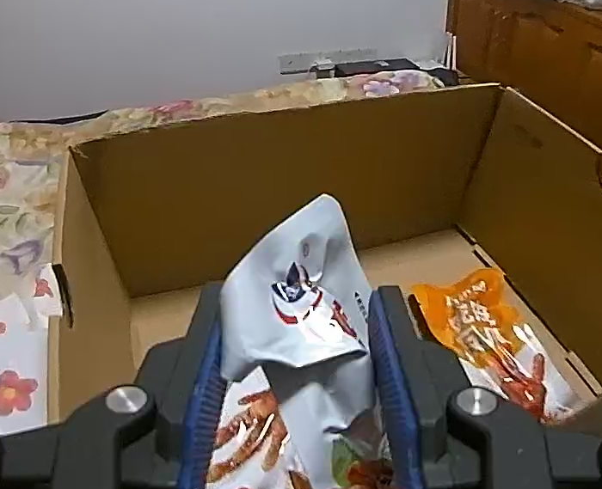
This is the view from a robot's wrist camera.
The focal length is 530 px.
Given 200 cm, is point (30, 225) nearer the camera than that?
Yes
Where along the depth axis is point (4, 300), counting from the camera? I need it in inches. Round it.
28 in
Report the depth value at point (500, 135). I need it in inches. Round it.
14 in
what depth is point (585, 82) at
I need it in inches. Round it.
57 in
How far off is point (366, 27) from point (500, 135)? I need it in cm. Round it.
188 cm
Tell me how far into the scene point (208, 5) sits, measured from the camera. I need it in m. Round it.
1.80 m
